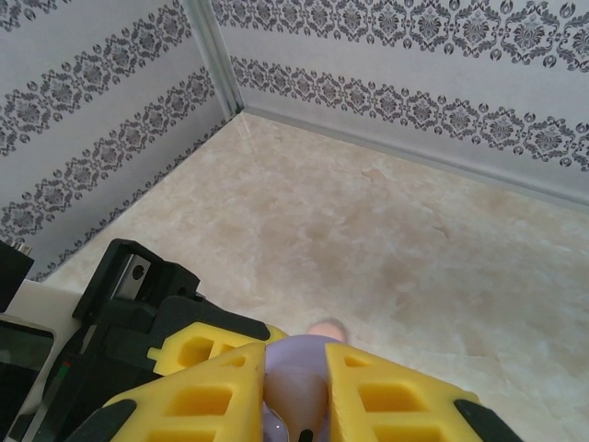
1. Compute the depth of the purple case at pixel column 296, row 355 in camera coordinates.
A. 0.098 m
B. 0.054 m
A.
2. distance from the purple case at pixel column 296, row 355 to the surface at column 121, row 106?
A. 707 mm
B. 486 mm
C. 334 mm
A.
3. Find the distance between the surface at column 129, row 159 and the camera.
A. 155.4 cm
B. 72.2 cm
B.
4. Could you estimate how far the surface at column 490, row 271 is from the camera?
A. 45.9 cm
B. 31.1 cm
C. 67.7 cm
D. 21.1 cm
A.
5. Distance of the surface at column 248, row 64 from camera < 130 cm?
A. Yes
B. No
A.
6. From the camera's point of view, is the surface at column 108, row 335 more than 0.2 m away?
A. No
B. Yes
A.
